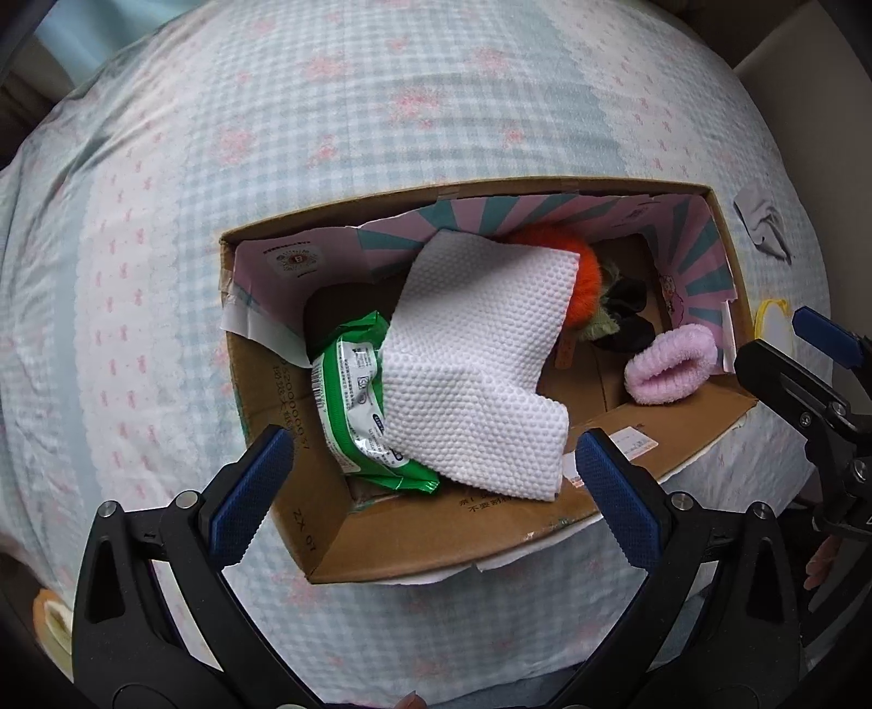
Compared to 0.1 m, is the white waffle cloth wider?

No.

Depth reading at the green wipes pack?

It's roughly 0.170 m from the lens.

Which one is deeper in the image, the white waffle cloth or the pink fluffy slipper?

The pink fluffy slipper sits farther back.

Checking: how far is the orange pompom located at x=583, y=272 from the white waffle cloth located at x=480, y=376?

Straight line: 0.087 m.

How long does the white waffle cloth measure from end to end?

That's around 0.130 m.

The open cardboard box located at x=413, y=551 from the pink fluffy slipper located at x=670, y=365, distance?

Approximately 0.199 m.

